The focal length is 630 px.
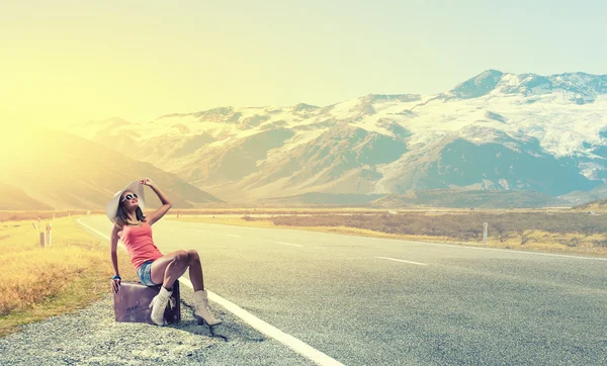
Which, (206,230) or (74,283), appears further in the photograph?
(206,230)

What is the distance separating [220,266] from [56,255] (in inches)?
196

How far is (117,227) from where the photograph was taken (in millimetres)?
7047

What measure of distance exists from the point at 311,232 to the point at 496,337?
83.0 ft

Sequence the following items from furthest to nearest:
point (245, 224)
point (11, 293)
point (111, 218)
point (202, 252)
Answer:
point (245, 224), point (202, 252), point (11, 293), point (111, 218)

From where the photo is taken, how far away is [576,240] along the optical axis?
1398 inches

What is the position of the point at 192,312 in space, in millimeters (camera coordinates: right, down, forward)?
(-1394, 1636, 7906)

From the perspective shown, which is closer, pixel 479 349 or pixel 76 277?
pixel 479 349

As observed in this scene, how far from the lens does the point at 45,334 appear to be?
686 cm

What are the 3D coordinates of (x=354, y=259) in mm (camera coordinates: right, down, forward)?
(1227, 1835, 15094)

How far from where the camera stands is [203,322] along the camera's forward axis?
7141 mm

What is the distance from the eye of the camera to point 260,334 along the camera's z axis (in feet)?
21.8

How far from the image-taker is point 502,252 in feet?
57.4

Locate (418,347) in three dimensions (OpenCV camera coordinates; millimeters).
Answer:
(1105, 1581, 6043)

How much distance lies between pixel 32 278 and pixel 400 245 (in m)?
12.9

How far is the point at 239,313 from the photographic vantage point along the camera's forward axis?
307 inches

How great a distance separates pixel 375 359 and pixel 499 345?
1346 millimetres

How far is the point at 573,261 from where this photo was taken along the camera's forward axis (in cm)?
1455

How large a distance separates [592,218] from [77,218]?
166 feet

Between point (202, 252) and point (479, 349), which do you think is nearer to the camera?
point (479, 349)

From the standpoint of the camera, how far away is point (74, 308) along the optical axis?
8.59 m

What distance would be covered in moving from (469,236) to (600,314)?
36.7 m

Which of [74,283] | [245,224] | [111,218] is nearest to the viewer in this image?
[111,218]
